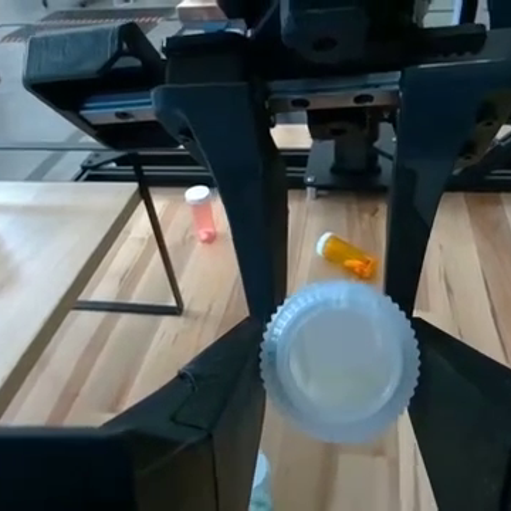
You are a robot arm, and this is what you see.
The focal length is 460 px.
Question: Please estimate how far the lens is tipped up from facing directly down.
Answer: 50°

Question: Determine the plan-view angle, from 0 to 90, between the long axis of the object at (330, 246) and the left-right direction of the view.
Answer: 41°

